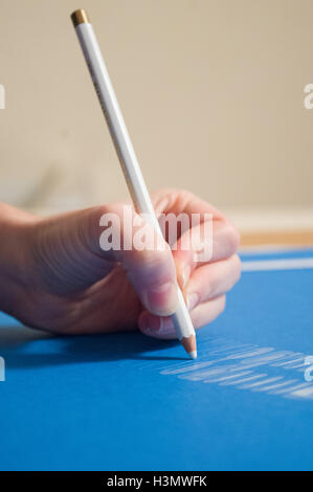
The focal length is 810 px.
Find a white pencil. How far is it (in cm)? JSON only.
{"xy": [128, 157], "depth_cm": 37.6}
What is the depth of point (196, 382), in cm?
34.3
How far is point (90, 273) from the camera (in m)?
0.393
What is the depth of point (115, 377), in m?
0.353
